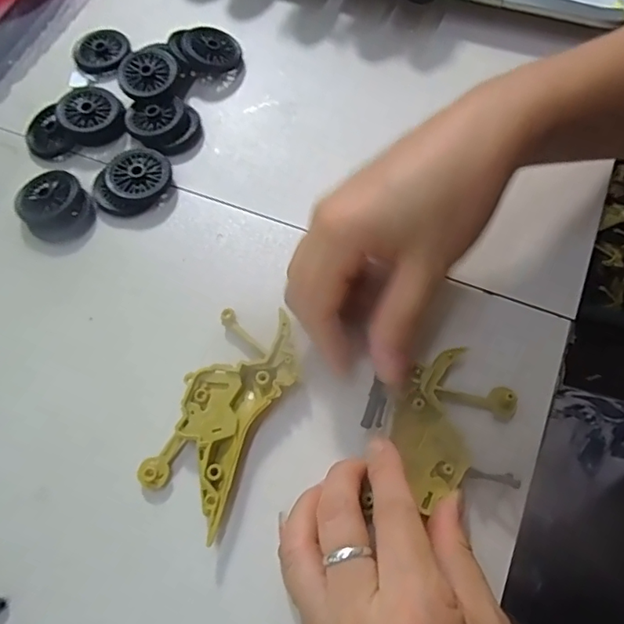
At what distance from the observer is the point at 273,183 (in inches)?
11.93

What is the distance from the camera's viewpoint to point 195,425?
0.788 ft

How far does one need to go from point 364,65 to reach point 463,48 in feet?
0.216

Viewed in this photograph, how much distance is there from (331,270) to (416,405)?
75 millimetres

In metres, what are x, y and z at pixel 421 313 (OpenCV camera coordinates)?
(0.046, 0.001, 0.216)

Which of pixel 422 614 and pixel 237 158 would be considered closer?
pixel 422 614

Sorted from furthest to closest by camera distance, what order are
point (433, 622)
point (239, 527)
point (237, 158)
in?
point (237, 158) → point (239, 527) → point (433, 622)

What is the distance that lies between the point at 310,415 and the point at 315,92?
0.674 ft

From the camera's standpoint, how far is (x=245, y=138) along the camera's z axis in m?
0.321

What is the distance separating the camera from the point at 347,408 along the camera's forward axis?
24.8 cm

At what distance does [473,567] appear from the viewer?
19.8cm

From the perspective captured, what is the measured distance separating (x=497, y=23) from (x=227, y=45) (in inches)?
7.00

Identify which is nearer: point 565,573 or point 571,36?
point 571,36

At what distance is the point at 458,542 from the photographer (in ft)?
0.674

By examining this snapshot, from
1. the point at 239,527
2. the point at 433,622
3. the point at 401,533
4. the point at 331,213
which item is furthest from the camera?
the point at 239,527

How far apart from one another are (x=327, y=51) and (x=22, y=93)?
8.12 inches

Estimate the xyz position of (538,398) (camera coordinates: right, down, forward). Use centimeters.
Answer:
(11.0, 4.2, 25.2)

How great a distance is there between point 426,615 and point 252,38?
13.59 inches

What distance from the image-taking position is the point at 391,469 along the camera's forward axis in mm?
208

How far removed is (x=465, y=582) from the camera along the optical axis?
192 millimetres

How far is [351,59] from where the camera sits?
340mm

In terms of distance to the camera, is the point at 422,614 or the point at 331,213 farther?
the point at 331,213

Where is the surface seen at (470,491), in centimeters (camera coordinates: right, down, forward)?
(7.0, 7.9, 23.0)
